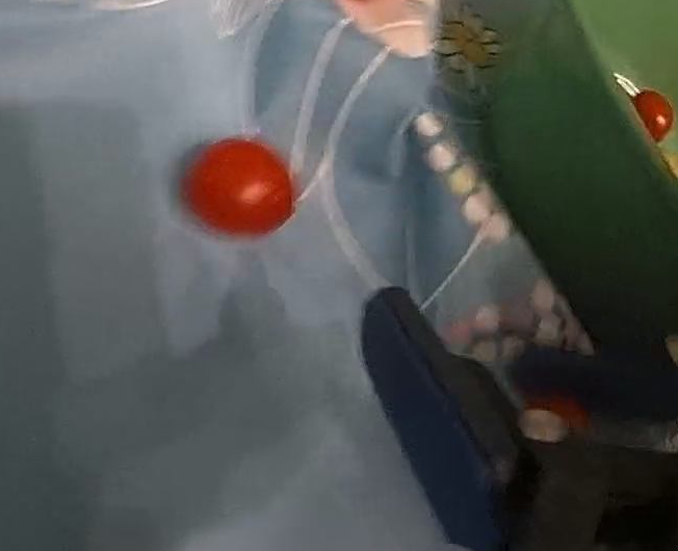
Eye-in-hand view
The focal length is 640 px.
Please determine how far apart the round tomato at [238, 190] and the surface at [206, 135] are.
3.3 cm
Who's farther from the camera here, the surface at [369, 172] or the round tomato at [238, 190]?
The surface at [369, 172]
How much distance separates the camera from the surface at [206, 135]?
18.9 cm
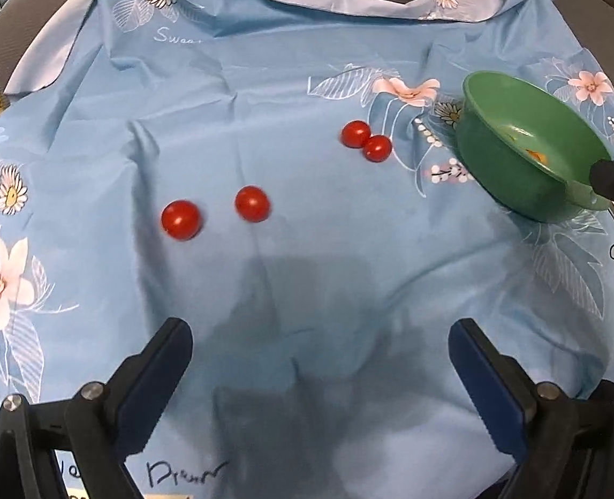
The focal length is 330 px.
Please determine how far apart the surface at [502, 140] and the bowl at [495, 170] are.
3.6 cm
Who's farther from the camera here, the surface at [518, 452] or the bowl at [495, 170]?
The bowl at [495, 170]
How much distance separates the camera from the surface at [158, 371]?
8.5 cm
